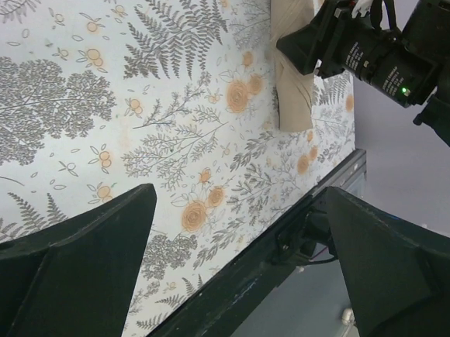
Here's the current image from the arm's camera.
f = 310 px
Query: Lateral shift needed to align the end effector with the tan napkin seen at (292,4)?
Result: Estimate: 69 millimeters to the right.
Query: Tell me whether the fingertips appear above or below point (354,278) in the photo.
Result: In the photo, the fingertips are above point (354,278).
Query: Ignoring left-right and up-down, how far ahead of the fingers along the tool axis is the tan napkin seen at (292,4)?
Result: Roughly 350 millimeters ahead of the tips.
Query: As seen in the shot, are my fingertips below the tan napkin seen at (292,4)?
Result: Yes.
